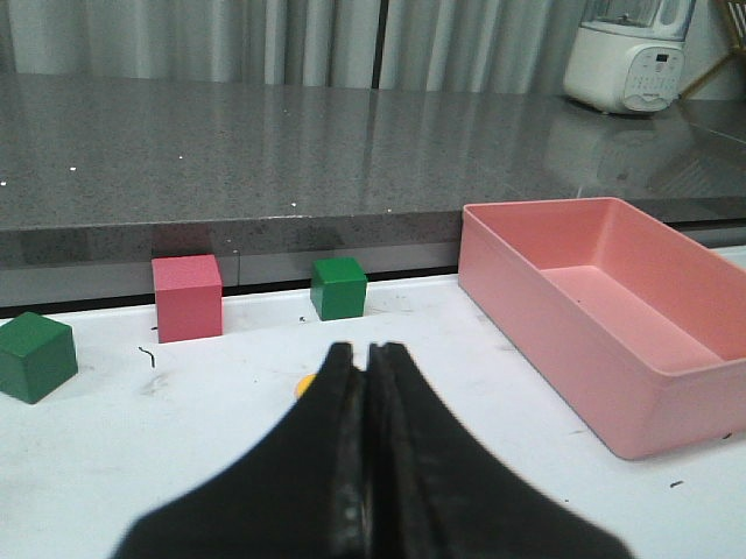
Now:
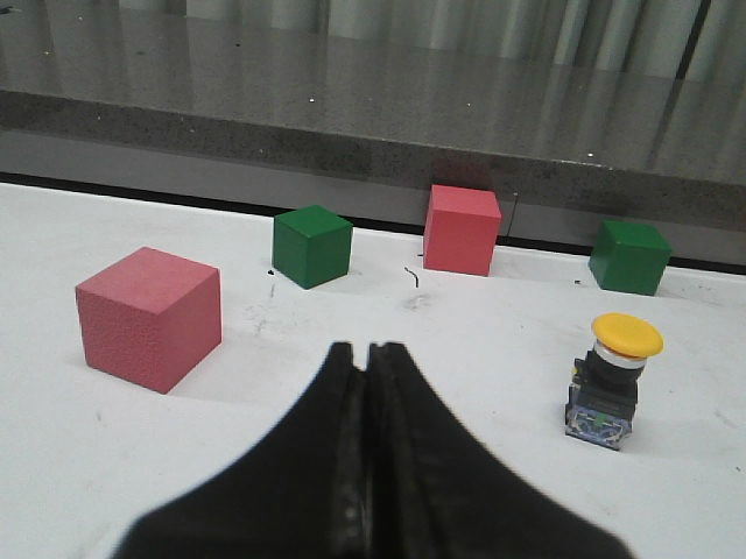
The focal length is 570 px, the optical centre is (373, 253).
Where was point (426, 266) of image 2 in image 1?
[160, 340]
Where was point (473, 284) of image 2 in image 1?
[209, 348]
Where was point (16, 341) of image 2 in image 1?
out of view
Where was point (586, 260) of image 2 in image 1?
[308, 293]
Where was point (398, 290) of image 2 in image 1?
[134, 376]
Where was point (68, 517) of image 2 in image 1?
out of view
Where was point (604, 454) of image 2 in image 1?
hidden
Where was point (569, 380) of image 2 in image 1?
hidden
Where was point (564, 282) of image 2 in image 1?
[291, 322]
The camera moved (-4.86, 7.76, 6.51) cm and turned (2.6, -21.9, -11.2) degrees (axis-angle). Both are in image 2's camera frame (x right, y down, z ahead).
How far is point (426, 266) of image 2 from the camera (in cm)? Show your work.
Same point in image 1: (160, 340)
Lens distortion: small
With the camera's turn undone = (160, 340) rotated by (-2.6, 21.9, 11.2) degrees = (371, 340)
Parallax in y = 340 - 266 = 74 px
Pixels from centre = 340 - 253 = 87 px
Depth = (focal length · move down - pixels from centre · move ahead) / parallax = (570 · 7.76 - 87 · 6.51) / 74 = (4423.2 - 566.37) / 74 = 3856.83 / 74 = 52.1 cm
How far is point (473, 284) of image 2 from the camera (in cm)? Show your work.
Same point in image 1: (209, 348)
Lens distortion: small
With the camera's turn undone = (209, 348) rotated by (-2.6, 21.9, 11.2) degrees = (412, 359)
Parallax in y = 359 - 284 = 75 px
Pixels from centre = 359 - 253 = 106 px
Depth = (focal length · move down - pixels from centre · move ahead) / parallax = (570 · 7.76 - 106 · 6.51) / 75 = (4423.2 - 690.06) / 75 = 3733.14 / 75 = 49.8 cm
